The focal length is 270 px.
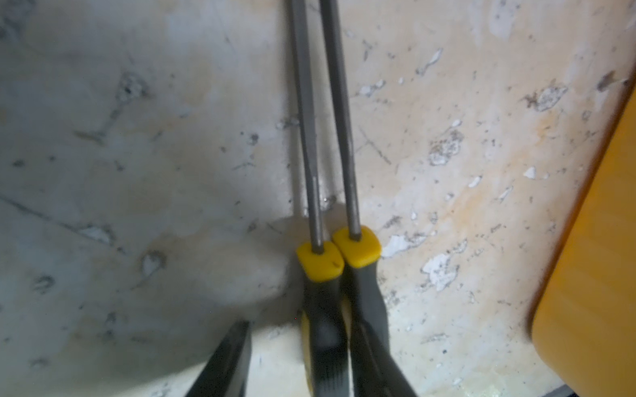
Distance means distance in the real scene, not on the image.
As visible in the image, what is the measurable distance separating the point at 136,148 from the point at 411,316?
128 mm

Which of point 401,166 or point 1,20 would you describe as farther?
point 401,166

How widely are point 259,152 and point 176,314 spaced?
5.3 centimetres

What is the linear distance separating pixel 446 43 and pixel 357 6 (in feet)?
0.112

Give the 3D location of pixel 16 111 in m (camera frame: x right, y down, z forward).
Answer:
(-0.064, -0.017, 0.053)

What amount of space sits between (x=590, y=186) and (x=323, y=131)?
0.153 meters

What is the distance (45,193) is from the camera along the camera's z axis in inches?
2.37

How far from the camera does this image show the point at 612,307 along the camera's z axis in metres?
0.137

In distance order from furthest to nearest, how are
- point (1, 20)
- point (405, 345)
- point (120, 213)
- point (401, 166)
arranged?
1. point (405, 345)
2. point (401, 166)
3. point (120, 213)
4. point (1, 20)

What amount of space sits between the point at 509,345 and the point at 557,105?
0.464ft

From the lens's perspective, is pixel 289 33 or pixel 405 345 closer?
pixel 289 33

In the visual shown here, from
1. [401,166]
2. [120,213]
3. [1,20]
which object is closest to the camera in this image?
[1,20]

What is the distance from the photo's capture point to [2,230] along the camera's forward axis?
0.196 ft

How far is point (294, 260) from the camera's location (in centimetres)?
9.3

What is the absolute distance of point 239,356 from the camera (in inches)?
3.02

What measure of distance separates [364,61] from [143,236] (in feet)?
0.254

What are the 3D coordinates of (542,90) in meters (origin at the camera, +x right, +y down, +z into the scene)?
(0.092, -0.042, 0.113)

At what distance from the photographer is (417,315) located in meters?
0.133

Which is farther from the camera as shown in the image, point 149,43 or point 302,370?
point 302,370

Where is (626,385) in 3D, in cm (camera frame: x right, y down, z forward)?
(13.8, 7.8, 13.3)

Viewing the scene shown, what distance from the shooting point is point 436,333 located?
146 millimetres

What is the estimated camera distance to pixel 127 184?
6.6 centimetres

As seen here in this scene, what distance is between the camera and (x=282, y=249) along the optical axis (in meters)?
0.089
